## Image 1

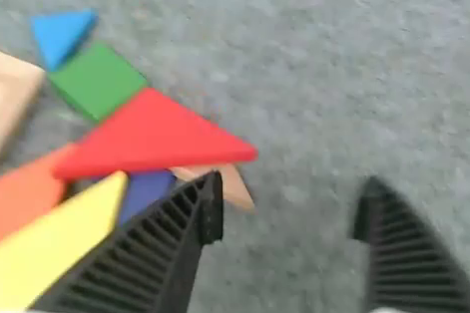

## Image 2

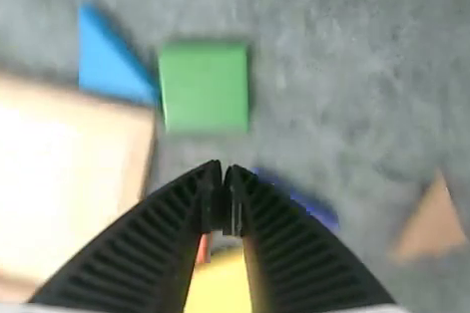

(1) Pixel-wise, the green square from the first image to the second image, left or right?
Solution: right
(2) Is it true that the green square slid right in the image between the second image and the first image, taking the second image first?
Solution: no
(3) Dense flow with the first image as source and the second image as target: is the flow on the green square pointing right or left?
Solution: right
